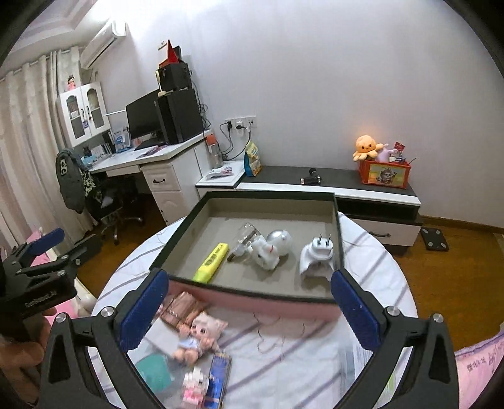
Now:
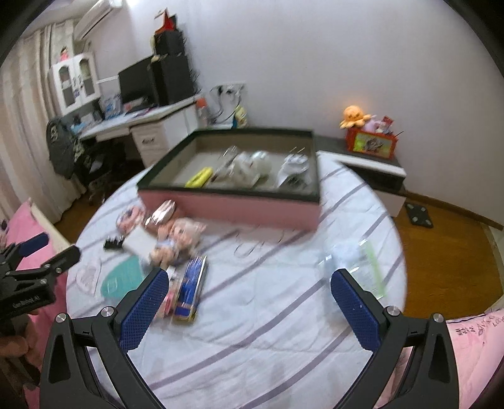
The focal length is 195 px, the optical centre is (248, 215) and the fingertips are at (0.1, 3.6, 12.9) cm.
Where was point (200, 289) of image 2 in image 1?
[225, 383]
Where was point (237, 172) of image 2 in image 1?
[255, 255]
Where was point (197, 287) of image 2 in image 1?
[223, 383]
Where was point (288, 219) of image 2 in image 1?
[308, 314]
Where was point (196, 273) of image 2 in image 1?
[221, 371]
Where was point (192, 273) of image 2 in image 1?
[218, 370]
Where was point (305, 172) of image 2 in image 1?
[330, 258]
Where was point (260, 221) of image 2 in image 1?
[281, 314]
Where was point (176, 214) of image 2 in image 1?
[195, 306]
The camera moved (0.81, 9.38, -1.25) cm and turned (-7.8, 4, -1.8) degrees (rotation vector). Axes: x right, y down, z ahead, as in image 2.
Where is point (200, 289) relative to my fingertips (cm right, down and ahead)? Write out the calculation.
Match in image 1: (225, 383)
Lens distortion: too large to triangulate
Estimated depth ≈ 20.2 cm
Right of the camera ≈ -5.4 cm
Down from the camera ≈ 8.2 cm
From the fingertips = (right, down, depth) - fingertips = (-5.4, 8.2, 20.2) - (0.1, 3.6, 12.9) = (-5.5, 4.6, 7.3) cm
Is that point where the fingertips would close? no
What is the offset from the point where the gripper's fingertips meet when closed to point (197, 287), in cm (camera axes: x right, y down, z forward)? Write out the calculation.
Match in image 1: (223, 383)
Lens distortion: too large to triangulate
Estimated depth ≈ 19.7 cm
Right of the camera ≈ -5.5 cm
Down from the camera ≈ 7.9 cm
From the fingertips = (right, down, depth) - fingertips = (-5.5, 7.9, 19.7) - (0.1, 3.6, 12.9) = (-5.6, 4.3, 6.8) cm
Is that point where the fingertips would close? no
